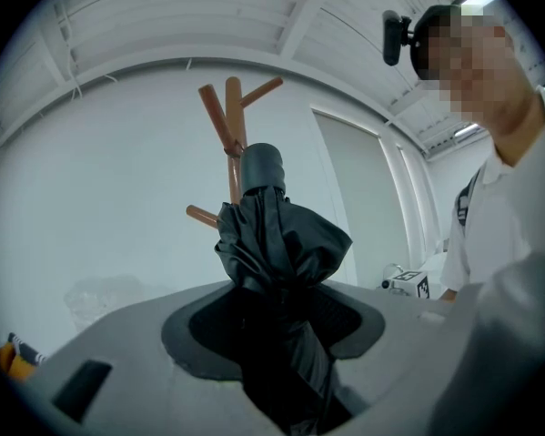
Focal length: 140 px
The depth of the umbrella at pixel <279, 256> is 0.092m.
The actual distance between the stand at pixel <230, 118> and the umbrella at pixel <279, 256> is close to 0.216m.
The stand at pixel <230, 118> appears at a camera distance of 0.183m.
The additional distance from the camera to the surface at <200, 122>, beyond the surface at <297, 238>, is 0.531m.
